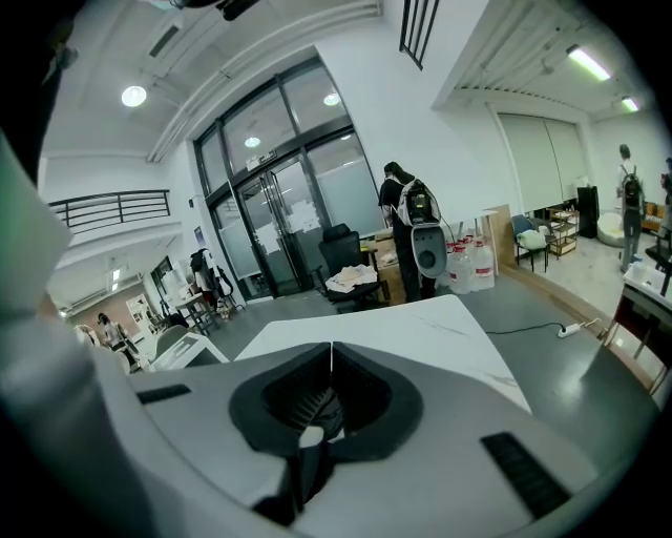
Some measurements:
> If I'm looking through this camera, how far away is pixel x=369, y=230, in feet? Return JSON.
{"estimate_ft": 8.3}
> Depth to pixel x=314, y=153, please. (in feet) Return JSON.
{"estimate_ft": 7.6}
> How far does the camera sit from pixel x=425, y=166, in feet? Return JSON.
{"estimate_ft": 5.9}
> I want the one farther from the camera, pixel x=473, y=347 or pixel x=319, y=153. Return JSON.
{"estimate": "pixel x=319, y=153"}
